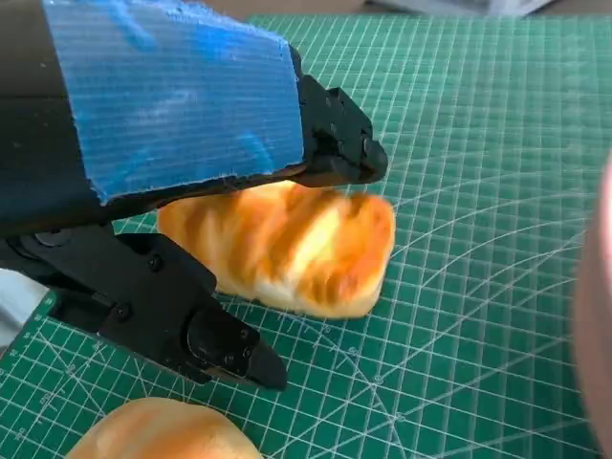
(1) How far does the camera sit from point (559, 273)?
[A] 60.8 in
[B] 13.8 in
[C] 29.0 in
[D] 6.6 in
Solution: [D] 6.6 in
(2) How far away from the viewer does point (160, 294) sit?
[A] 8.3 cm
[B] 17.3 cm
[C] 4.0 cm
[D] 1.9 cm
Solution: [A] 8.3 cm
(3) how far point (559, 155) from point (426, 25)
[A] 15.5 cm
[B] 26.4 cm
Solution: [A] 15.5 cm
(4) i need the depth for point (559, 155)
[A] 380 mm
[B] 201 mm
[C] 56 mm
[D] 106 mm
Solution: [B] 201 mm
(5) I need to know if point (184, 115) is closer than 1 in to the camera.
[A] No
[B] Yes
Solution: [A] No
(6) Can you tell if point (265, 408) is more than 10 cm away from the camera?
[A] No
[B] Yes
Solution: [B] Yes
